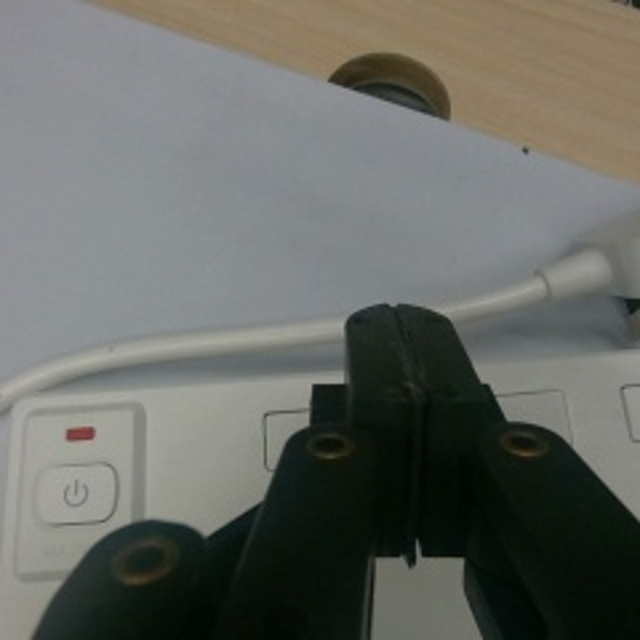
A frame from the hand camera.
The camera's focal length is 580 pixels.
Does the right side of the frame lie nearer to the power button seen at x=76, y=492 than the left side does?
a) no b) yes
a) no

To get the power button seen at x=76, y=492 more centred, should the arm rotate the camera a bit right?
a) no b) yes
a) no

